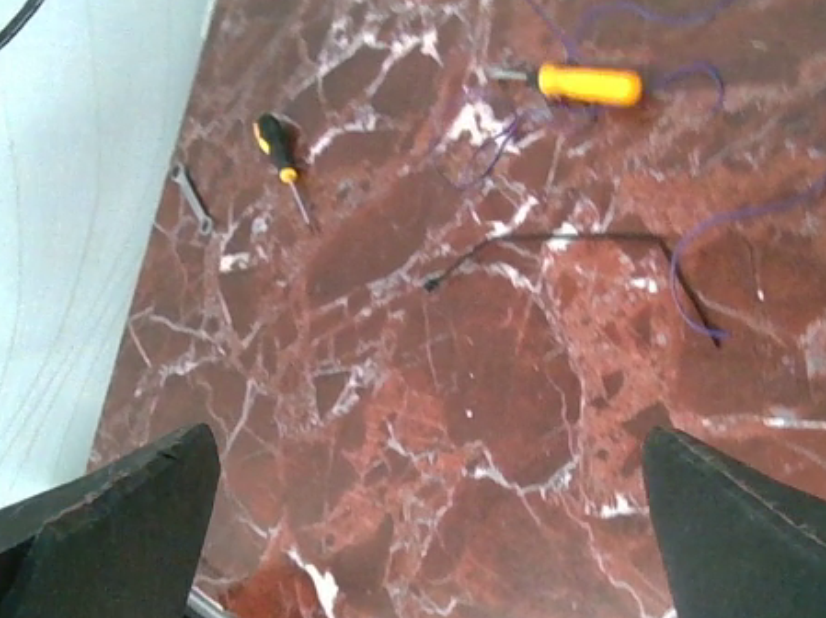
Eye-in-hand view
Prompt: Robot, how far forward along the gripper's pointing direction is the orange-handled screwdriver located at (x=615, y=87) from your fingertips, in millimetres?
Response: 301

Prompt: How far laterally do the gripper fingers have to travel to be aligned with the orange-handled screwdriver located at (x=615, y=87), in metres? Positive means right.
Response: +0.110

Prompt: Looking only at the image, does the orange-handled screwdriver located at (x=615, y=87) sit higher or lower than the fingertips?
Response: higher

